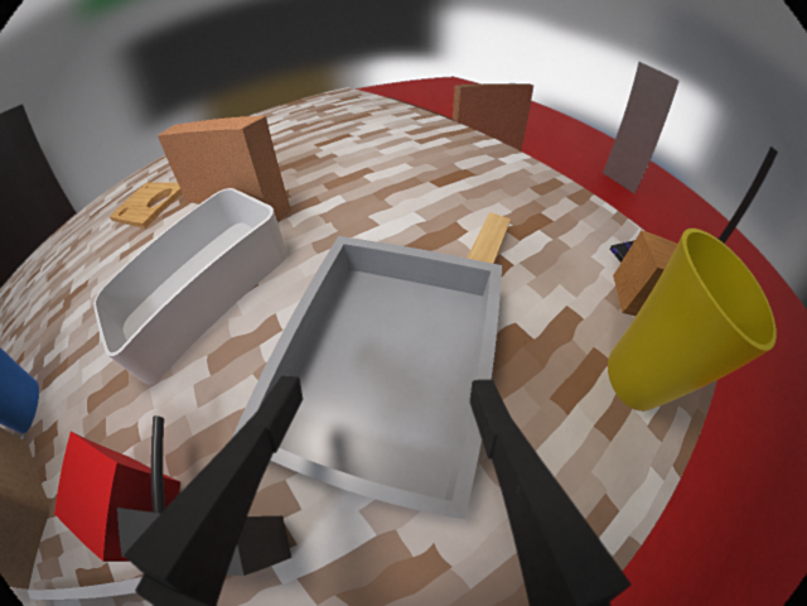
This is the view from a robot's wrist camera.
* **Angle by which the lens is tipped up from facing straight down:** 37°
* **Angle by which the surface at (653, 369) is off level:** 83°
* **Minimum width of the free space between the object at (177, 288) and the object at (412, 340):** 5.3cm
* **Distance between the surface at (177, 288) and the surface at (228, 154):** 12.9cm
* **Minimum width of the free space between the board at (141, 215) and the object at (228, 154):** 3.4cm
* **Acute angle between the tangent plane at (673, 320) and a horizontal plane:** 83°
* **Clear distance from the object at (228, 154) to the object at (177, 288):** 0.7cm
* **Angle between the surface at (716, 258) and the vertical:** 7°
